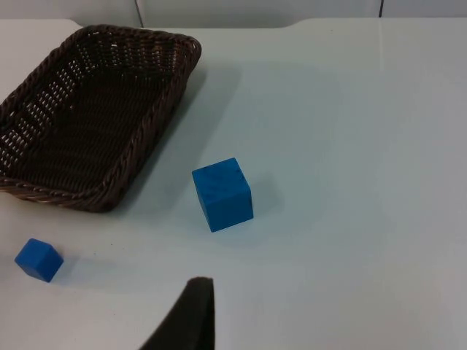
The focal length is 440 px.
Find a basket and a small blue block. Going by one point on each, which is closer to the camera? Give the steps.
Basket: at (85, 120), depth ~ 59.6 cm
Small blue block: at (39, 260), depth ~ 43.6 cm
Depths: 43.6 < 59.6
Closer: small blue block
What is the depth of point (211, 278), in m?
0.440
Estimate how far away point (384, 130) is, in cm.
54.9
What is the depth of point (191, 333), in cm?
8.6
